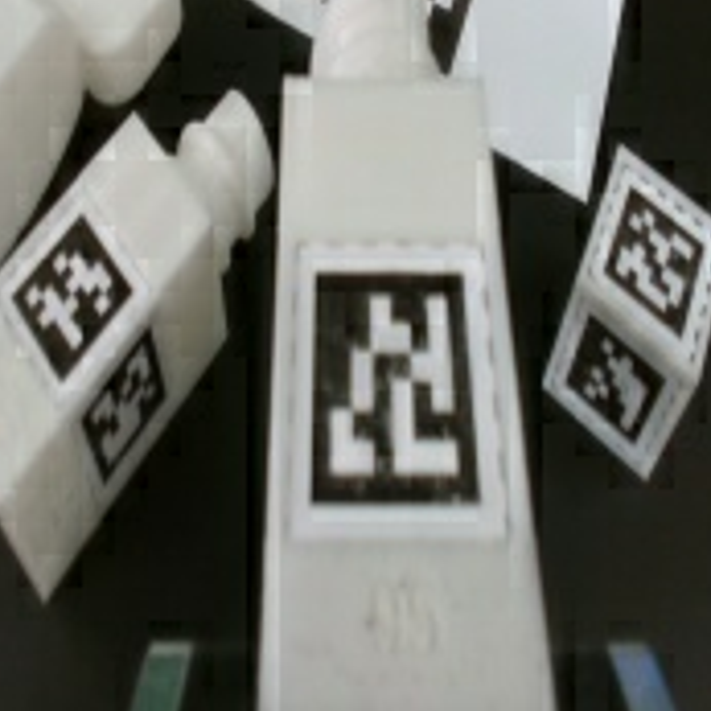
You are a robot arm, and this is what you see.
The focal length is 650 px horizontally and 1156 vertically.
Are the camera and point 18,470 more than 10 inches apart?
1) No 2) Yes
1
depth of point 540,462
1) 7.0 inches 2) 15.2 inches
1
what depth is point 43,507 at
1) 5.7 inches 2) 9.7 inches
1
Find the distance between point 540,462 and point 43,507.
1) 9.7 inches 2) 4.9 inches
2
